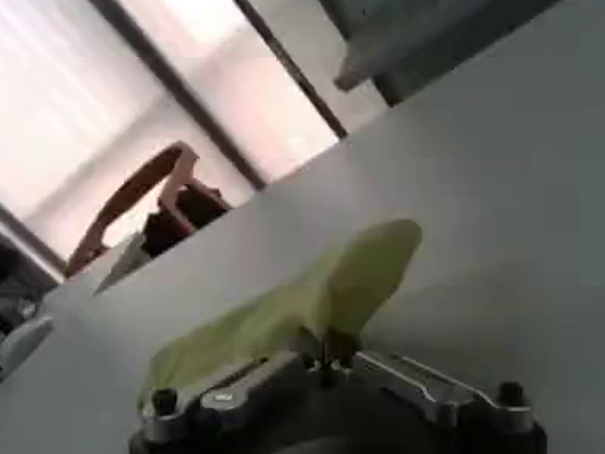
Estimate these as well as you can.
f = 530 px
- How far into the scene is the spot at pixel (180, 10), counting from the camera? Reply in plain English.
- Looks like 1.74 m.
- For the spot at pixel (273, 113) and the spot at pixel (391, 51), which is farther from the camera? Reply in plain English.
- Probably the spot at pixel (273, 113).
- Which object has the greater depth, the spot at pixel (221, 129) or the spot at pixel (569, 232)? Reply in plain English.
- The spot at pixel (221, 129) lies farther out.
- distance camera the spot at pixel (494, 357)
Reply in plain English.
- Somewhere near 0.24 m.
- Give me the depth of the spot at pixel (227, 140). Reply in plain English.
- I'd say 2.00 m.
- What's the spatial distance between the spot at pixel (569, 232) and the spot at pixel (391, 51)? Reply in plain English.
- Straight line: 0.85 m.
